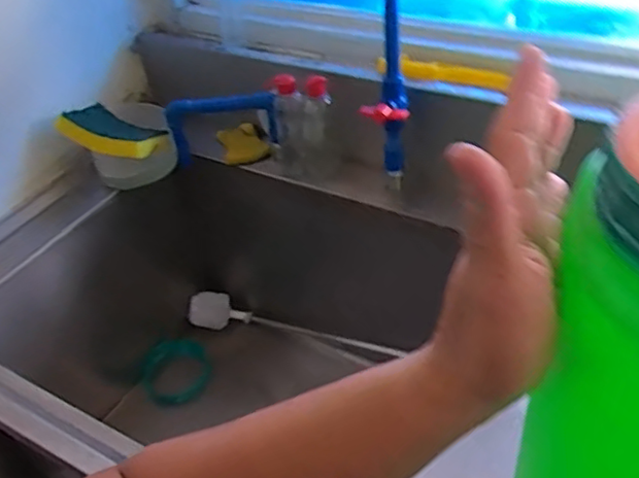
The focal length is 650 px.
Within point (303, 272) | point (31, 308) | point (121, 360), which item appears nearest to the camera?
point (31, 308)

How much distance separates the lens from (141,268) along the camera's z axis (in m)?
1.161

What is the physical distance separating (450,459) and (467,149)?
0.438 m

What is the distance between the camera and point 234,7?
3.490ft

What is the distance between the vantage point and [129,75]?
1157 millimetres

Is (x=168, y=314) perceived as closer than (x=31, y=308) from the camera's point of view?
No

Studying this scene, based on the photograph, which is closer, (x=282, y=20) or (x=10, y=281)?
(x=10, y=281)

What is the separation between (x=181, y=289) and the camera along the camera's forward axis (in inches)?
48.49

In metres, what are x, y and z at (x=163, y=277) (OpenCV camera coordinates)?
(-0.290, 0.072, 1.201)

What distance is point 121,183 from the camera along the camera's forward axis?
3.339 feet

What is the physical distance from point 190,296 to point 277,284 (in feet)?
0.574

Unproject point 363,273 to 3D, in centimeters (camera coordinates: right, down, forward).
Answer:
(9.0, 7.1, 132.7)

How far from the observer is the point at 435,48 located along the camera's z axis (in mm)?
928

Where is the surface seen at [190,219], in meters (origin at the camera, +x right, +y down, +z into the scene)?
(-0.228, -0.034, 1.138)

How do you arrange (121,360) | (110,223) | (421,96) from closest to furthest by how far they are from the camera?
1. (421,96)
2. (110,223)
3. (121,360)

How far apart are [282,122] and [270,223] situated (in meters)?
0.282

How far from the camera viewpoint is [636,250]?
262 mm

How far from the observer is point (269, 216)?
3.980 feet

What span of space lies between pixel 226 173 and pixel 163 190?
10.8cm

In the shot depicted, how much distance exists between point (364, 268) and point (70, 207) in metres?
0.581

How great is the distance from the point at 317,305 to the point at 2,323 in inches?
24.20

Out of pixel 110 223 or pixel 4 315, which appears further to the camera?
pixel 110 223

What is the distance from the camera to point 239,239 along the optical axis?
1.216m
